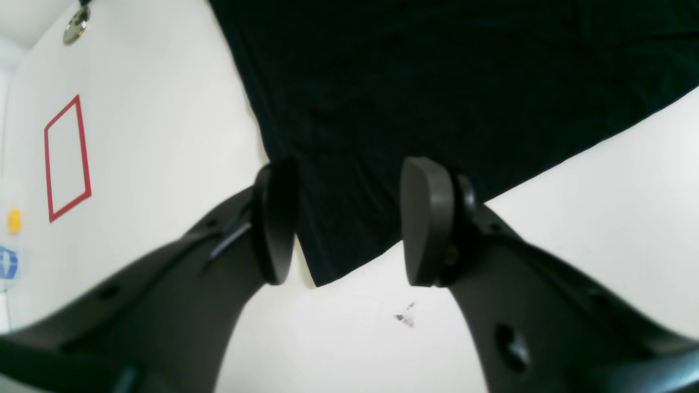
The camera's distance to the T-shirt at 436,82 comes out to 23.9 centimetres.
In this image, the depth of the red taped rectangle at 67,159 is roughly 40.2 centimetres.
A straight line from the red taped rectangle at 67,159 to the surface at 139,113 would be 14.7 centimetres long.
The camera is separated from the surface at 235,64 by 31.5 centimetres.
